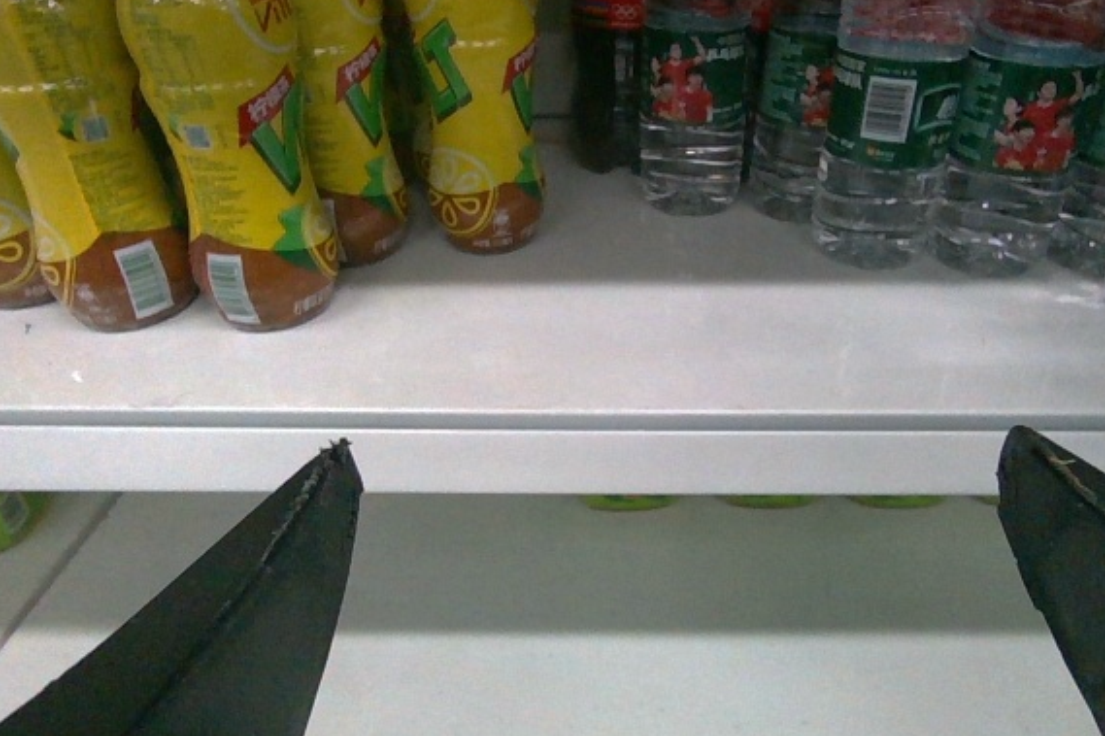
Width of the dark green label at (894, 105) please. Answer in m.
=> Something like 0.060 metres.
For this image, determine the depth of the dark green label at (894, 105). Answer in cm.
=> The camera is 38.5 centimetres from the dark green label at (894, 105).
